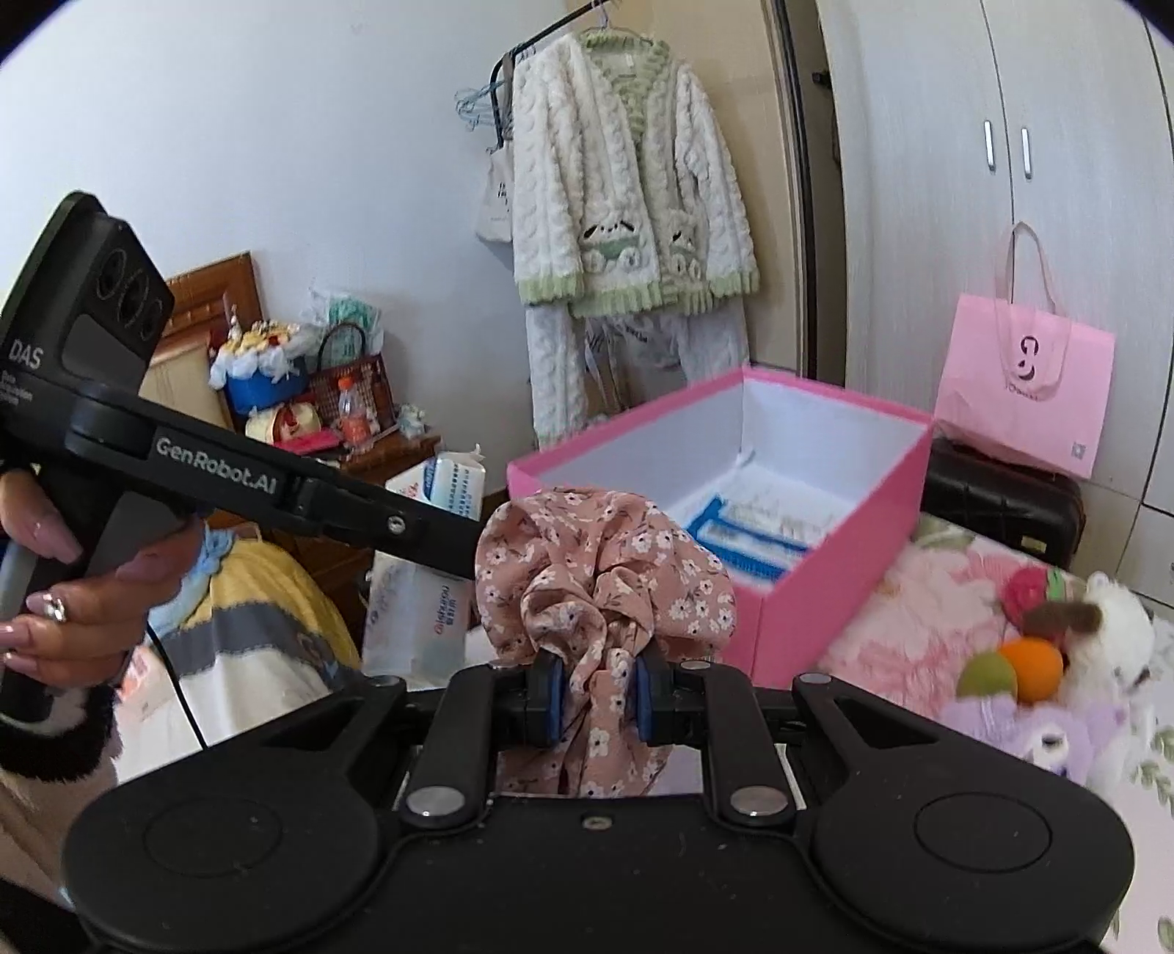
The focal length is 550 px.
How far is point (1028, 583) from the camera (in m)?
0.30
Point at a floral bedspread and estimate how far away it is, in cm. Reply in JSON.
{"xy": [931, 614], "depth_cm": 34.1}
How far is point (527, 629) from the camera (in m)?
0.12
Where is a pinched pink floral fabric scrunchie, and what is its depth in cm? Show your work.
Location: (580, 574)
Opposite edges: (493, 643), (726, 643)
Span in pixels = 726 - 493 = 233 px
Actual span ≈ 5.9 cm
Depth = focal length * actual span / span in pixels = 550 * 5.9 / 233 = 13.9 cm
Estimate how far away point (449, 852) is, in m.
0.05
